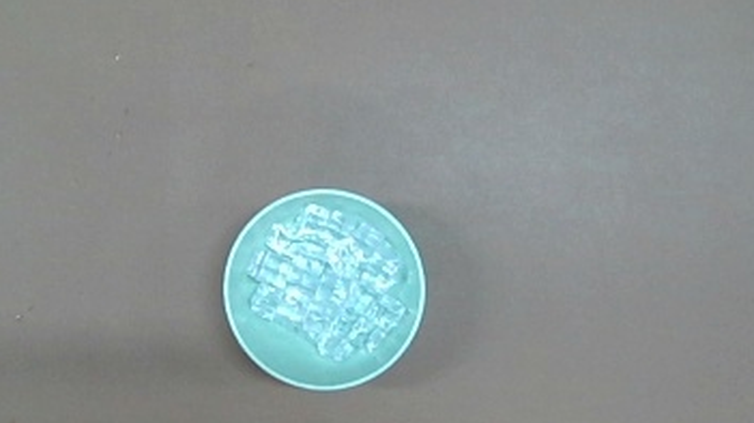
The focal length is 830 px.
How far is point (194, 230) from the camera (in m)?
0.60
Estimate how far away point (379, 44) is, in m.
0.59
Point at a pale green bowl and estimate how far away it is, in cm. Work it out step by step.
Position in the image: (273, 346)
Opposite edges: (224, 289), (424, 289)
Size in pixels = 424 − 224 = 200 px
Actual size ≈ 13.6 cm
Depth = focal length × actual size ÷ size in pixels = 830 × 13.6 ÷ 200 = 56.4 cm
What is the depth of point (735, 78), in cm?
59.0
